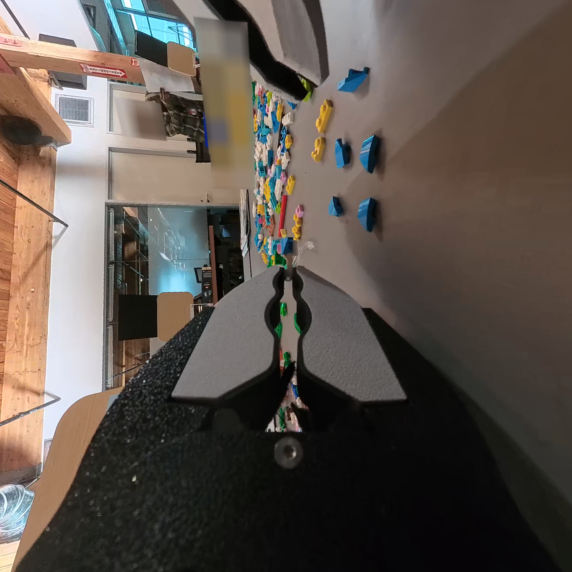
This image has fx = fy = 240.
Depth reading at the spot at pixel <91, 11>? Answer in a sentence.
Seen from the camera, the spot at pixel <91, 11> lies at a depth of 4170 mm.
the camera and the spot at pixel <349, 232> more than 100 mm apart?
yes
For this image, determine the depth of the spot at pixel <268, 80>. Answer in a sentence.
Along the camera's viewing axis, the spot at pixel <268, 80> is 117 mm out.
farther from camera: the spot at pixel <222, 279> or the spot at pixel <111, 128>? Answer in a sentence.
As for the spot at pixel <222, 279> and the spot at pixel <111, 128>, the farther away is the spot at pixel <111, 128>.
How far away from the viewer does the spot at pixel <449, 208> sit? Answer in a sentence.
In this image, the depth of the spot at pixel <449, 208> is roughly 77 mm.
